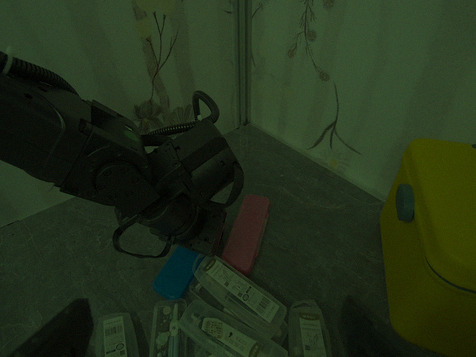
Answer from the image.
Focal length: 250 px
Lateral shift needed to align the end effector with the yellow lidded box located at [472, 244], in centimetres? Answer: right: 24.1 centimeters
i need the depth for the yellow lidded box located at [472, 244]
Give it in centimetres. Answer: 23.1 centimeters
